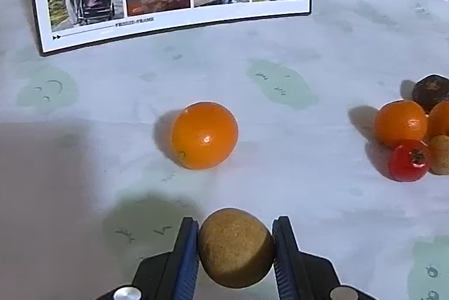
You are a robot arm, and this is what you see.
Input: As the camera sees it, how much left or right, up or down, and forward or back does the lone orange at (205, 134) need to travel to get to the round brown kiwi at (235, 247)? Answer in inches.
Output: right 0.6 inches, down 1.4 inches and back 3.4 inches
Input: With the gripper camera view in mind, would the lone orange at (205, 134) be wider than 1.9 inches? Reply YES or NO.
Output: NO
